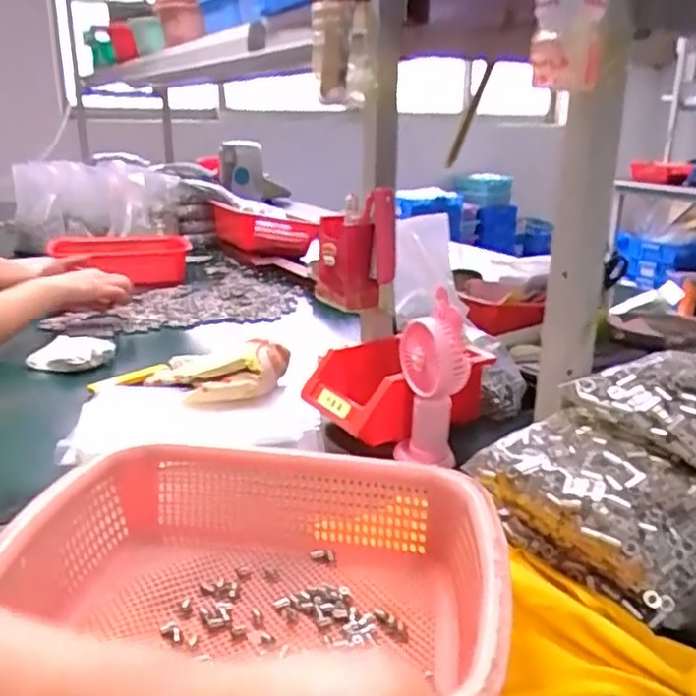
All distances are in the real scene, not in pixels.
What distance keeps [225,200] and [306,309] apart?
23.47 inches

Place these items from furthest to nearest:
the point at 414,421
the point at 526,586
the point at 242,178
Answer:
the point at 242,178 > the point at 414,421 > the point at 526,586

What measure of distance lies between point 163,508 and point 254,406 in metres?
0.277

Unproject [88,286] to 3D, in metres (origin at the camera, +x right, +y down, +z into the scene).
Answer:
(-0.410, -0.097, 1.066)

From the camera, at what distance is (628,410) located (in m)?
0.481

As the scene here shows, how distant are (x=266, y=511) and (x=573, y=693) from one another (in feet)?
0.799

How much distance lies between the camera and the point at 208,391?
2.488 ft

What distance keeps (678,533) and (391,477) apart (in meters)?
0.190

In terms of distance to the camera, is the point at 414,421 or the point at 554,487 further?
the point at 414,421

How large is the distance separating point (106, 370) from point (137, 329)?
0.183 metres

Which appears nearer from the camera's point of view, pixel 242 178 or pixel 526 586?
pixel 526 586

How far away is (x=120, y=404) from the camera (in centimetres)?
79.4

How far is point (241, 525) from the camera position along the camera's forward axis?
52.5cm

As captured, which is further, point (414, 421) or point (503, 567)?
point (414, 421)

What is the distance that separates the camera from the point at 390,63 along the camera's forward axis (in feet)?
2.391

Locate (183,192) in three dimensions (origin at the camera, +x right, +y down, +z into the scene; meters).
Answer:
(-0.453, -0.429, 1.854)

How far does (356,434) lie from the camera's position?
0.678 m

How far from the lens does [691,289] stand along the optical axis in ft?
3.410

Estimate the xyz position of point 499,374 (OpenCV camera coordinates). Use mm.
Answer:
(179, 31, 796)

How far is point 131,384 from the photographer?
824 millimetres

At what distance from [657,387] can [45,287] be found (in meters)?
0.904

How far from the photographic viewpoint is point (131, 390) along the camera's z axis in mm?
812

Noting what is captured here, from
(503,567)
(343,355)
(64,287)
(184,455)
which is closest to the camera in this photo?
(503,567)
